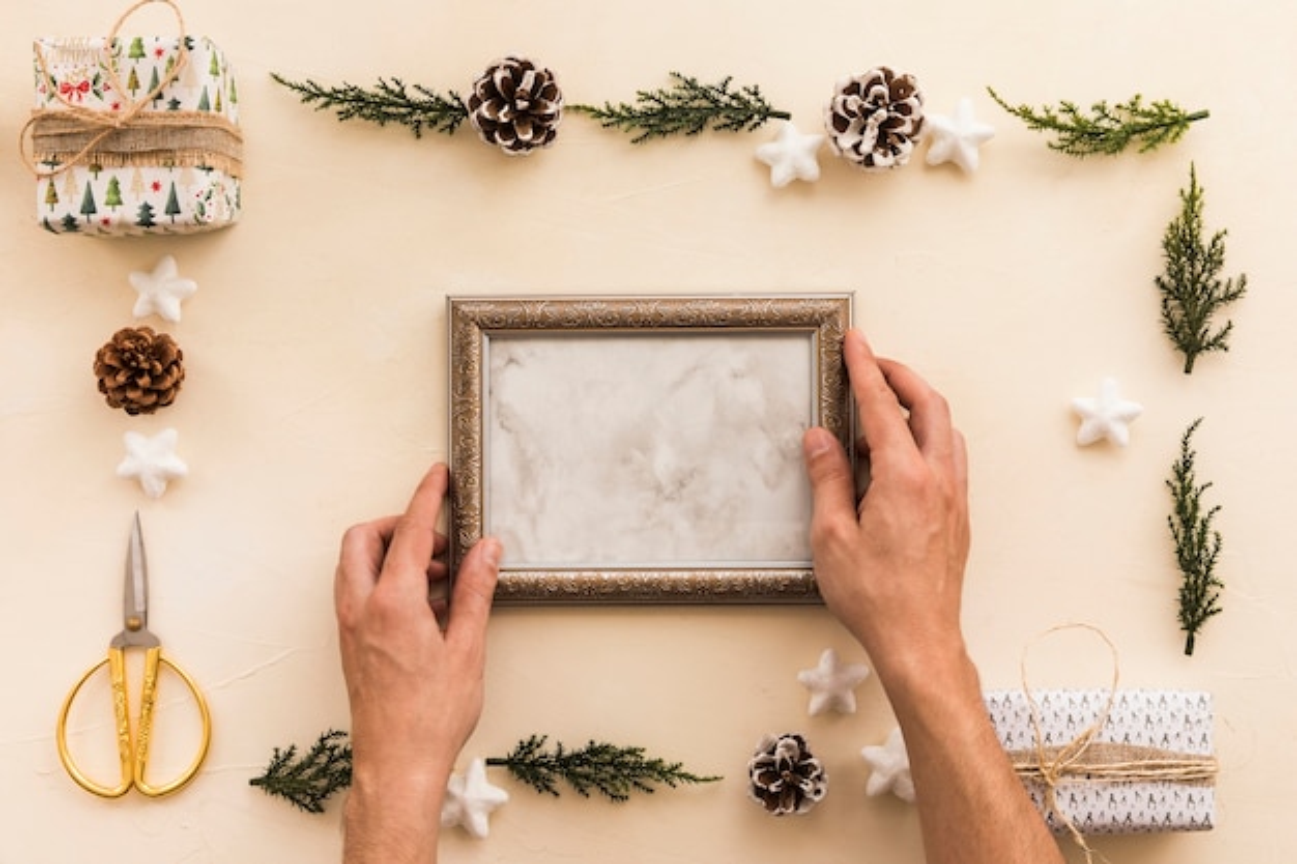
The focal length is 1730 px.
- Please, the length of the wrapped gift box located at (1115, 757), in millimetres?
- 120 mm.
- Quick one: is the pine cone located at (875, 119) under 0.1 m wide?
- Yes.
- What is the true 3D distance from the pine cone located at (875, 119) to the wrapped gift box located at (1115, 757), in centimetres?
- 36.6 cm.
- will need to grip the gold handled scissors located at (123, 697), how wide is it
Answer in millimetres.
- 72 mm.
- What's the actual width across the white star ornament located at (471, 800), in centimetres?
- 4.0 cm.
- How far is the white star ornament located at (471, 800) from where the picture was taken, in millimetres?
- 945 mm.
